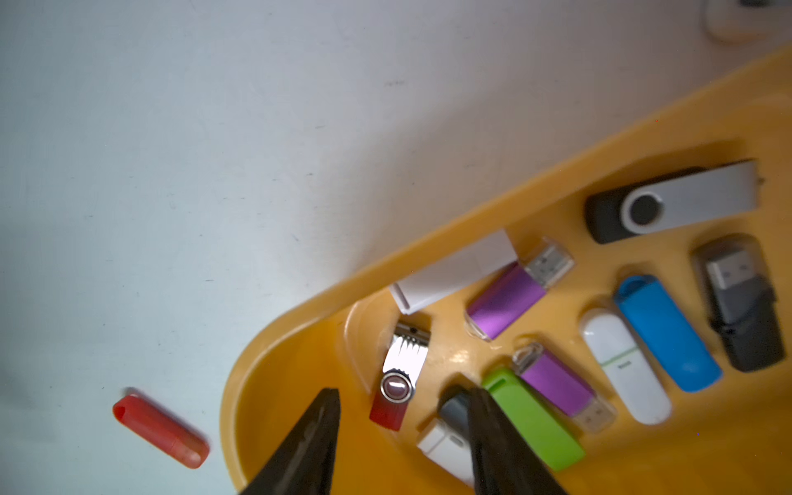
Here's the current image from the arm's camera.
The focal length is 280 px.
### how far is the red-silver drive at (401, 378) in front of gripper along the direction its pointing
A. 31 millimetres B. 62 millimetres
A

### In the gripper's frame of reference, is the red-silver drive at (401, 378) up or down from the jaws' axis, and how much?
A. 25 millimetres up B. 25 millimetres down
B

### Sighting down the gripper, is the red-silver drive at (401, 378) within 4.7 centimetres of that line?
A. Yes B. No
A

